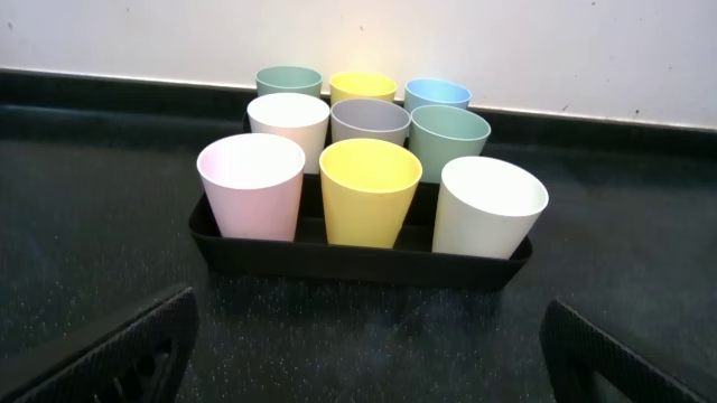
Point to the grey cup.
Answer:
(370, 121)

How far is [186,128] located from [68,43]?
0.562ft

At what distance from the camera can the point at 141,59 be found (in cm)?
46.5

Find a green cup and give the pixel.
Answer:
(449,137)

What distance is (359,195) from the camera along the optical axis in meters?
0.247

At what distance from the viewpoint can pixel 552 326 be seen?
9.3cm

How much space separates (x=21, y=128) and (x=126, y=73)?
0.456 feet

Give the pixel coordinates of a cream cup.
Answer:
[289, 121]

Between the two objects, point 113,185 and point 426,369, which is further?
point 113,185

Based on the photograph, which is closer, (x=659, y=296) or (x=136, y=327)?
(x=136, y=327)

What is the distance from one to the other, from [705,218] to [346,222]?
441mm

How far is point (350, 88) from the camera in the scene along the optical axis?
17.72 inches

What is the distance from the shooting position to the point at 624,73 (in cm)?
46.9

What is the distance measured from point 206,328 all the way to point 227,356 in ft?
0.091

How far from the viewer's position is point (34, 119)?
1.521 ft

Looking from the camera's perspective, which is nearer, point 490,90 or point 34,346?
point 34,346

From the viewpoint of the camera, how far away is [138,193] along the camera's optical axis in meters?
0.365

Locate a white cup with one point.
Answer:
(489,206)

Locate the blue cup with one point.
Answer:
[436,92]

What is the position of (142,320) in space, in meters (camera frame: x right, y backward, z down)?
(-0.044, -0.076, 0.025)

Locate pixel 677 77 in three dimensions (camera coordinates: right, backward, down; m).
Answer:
(0.427, -0.471, -0.163)

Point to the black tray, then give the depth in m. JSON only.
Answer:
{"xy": [359, 269], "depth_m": 0.282}

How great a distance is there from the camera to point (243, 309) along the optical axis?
266 millimetres
